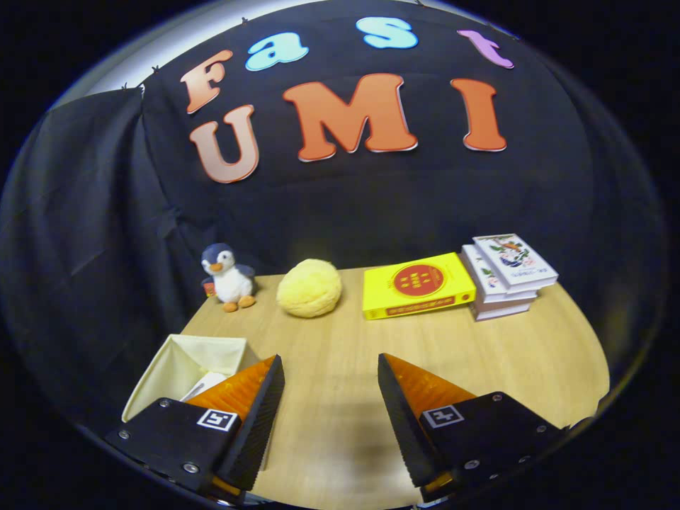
[request] Find which of the yellow book @ (x=417, y=285) and the plush penguin @ (x=229, y=277) lies farther from the camera.
[reply] The plush penguin
[request] Which is nearest the camera out of the storage box @ (x=186, y=365) and the fuzzy yellow ball @ (x=309, y=287)?
[reply] The storage box
[request] How far is the yellow book @ (x=417, y=285) to the storage box @ (x=186, y=365)?
[reply] 54.5 cm
[request] Please report the distance between the lens and the surface at (x=376, y=285).
[reply] 57.0 cm
[request] which one is more distant the surface at (x=337, y=94) or the surface at (x=251, y=224)
[reply] The surface at (x=251, y=224)
[request] So how far away from us is the surface at (x=333, y=197) in this picture?
[reply] 74.6 cm
